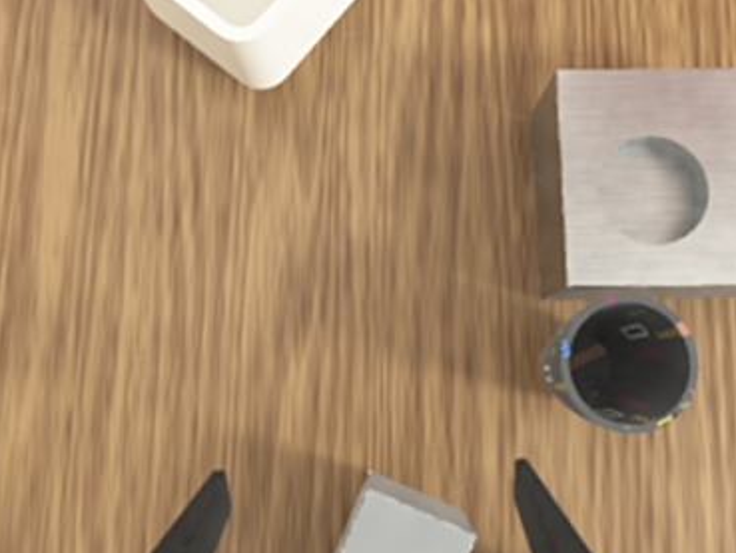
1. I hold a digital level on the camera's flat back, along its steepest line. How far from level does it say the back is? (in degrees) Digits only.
10
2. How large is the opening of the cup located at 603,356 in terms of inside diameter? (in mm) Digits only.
46
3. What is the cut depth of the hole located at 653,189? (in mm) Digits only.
10
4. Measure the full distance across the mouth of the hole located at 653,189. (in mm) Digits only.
47
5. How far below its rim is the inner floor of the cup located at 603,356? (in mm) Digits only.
57
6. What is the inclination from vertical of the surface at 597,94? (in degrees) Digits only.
90
